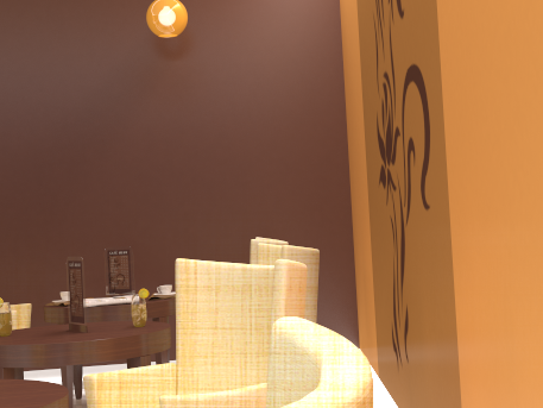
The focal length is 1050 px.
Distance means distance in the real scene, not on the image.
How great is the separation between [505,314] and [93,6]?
19.7ft

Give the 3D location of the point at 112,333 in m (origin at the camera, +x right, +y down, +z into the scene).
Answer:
(-0.68, 0.56, 4.58)

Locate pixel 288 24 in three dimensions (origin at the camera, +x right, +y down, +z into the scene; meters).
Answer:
(0.13, -1.40, 8.21)

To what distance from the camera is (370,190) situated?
6.51 metres

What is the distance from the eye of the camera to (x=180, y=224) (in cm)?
816

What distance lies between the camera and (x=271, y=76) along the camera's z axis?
26.9ft

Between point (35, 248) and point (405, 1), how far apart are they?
452 cm

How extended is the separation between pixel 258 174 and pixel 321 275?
92 centimetres

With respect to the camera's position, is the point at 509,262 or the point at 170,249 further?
the point at 170,249

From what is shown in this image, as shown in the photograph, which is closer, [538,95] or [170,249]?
[538,95]

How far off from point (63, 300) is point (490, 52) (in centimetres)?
440

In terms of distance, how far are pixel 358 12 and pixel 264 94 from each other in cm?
171

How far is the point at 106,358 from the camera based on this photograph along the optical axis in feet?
14.4

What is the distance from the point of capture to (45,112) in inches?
318

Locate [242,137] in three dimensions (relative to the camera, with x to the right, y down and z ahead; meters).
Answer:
(-0.22, -0.52, 8.18)

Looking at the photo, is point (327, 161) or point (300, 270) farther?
point (327, 161)

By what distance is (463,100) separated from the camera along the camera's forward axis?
3181mm

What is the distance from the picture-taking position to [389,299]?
5738mm

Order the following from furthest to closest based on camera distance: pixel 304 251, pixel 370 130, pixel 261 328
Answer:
pixel 370 130 → pixel 304 251 → pixel 261 328

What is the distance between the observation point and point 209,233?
816 cm

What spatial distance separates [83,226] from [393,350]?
3.28m

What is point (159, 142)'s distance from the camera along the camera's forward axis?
8.16 metres

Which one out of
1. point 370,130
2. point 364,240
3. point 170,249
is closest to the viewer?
point 370,130
